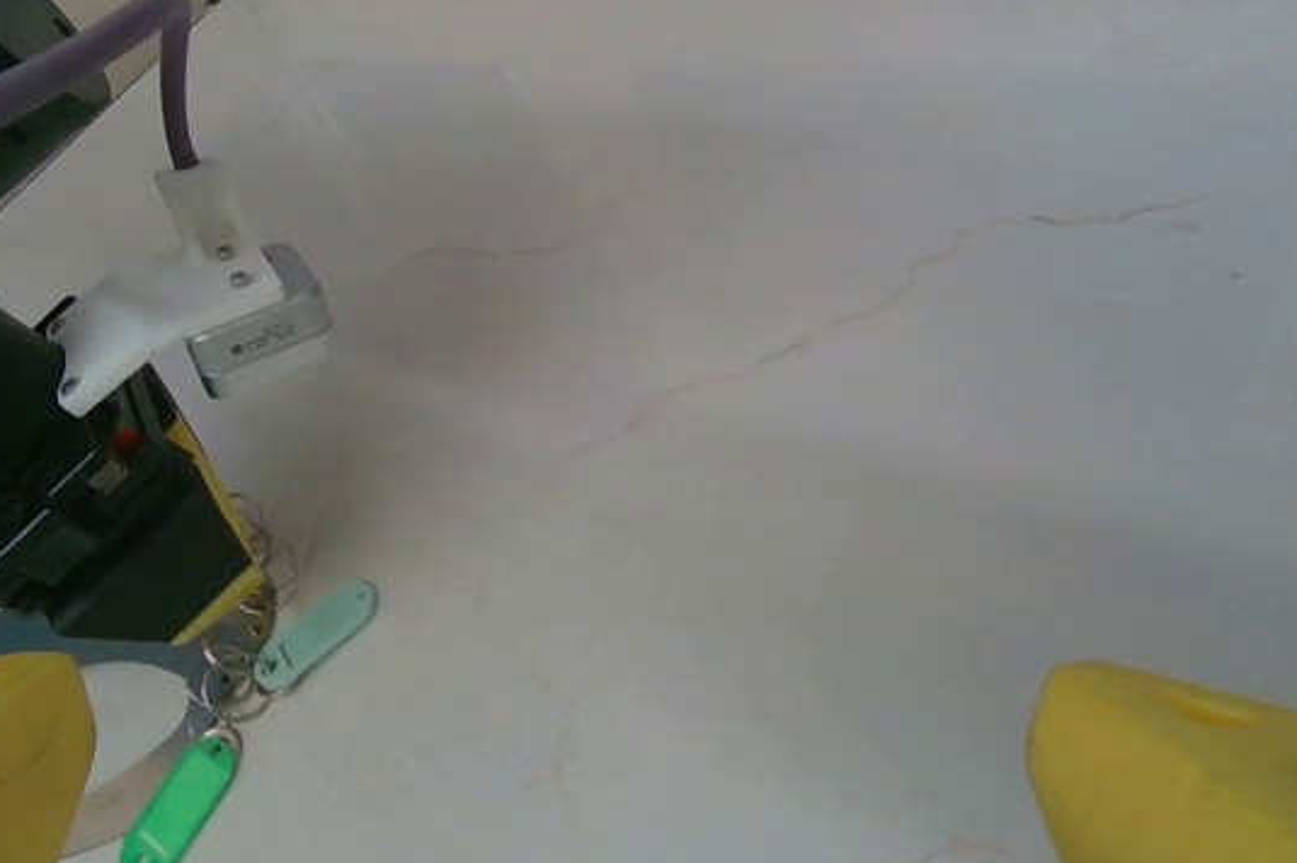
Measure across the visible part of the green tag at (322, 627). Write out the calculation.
Physical size ~ 5.1 cm
Edge pixels: (258, 683), (372, 585)
Size in pixels = sqrt((372 - 258)**2 + (683 - 585)**2) = 150 px
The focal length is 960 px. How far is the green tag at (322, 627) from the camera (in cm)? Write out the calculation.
Depth = focal length * physical size / size in pixels = 960 * 5.1 / 150 = 32.6 cm
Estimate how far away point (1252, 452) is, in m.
0.26
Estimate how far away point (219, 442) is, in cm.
42.3
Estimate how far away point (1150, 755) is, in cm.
7.7
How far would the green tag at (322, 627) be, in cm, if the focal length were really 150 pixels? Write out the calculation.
Depth = focal length * physical size / size in pixels = 150 * 5.1 / 150 = 5.1 cm
